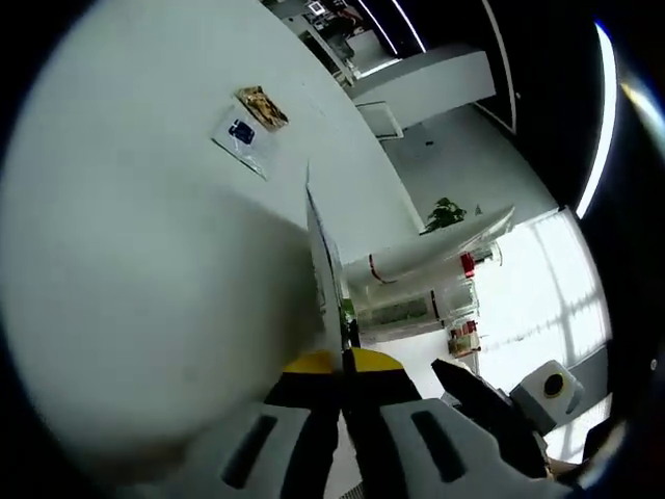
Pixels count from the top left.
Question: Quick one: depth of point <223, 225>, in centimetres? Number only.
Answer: 12.2

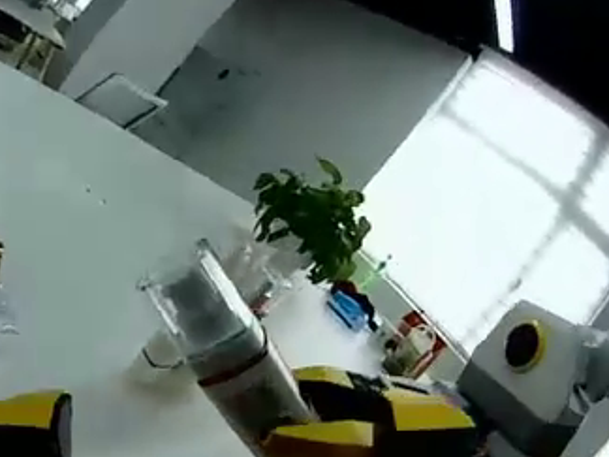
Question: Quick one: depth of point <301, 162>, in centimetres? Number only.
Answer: 297.8

